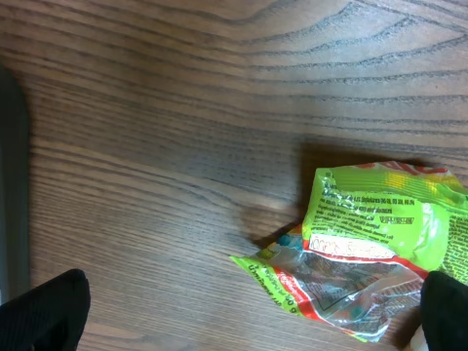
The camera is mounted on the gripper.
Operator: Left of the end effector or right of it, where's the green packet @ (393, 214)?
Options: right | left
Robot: right
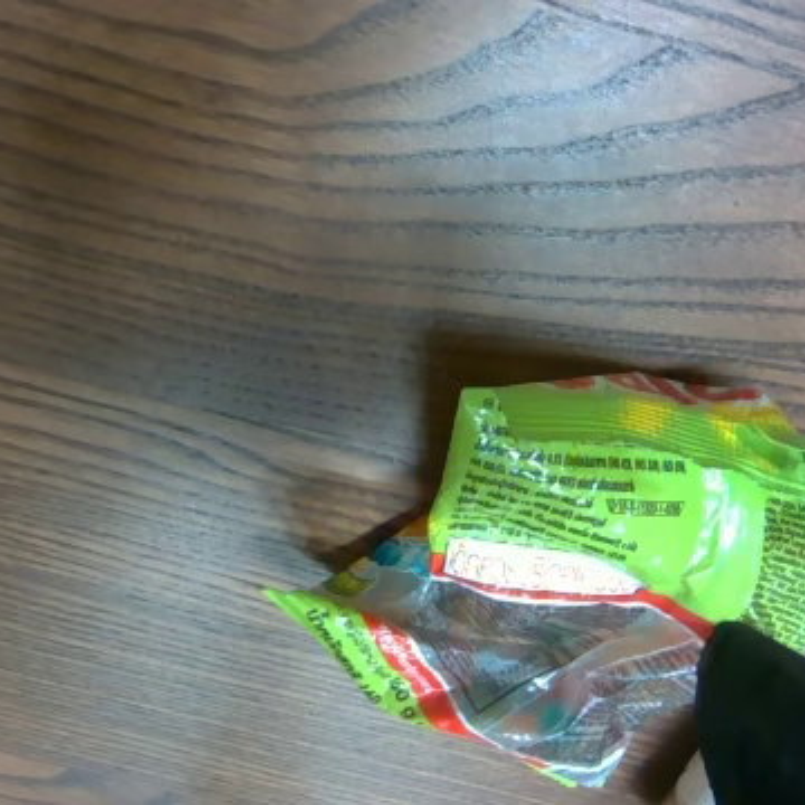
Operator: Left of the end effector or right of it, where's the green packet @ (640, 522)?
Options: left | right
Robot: right
